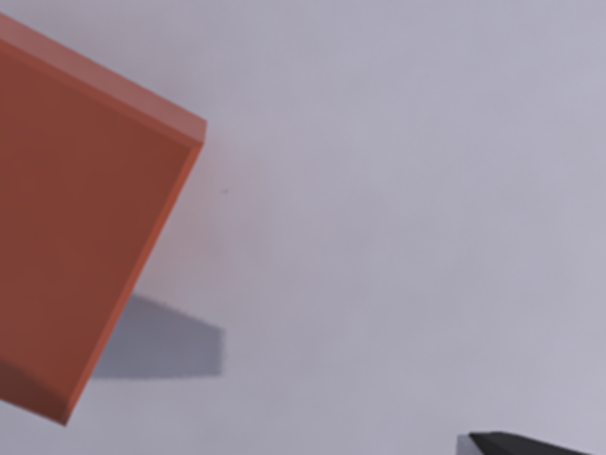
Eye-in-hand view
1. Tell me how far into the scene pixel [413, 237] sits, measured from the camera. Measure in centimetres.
Roughly 15.8 cm.
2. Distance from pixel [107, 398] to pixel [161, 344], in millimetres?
Approximately 20 mm.
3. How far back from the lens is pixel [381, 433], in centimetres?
Its depth is about 16.9 cm.
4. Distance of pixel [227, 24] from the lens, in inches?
It's 5.6 in away.
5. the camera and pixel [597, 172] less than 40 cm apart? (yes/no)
Yes
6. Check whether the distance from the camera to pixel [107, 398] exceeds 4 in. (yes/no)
Yes
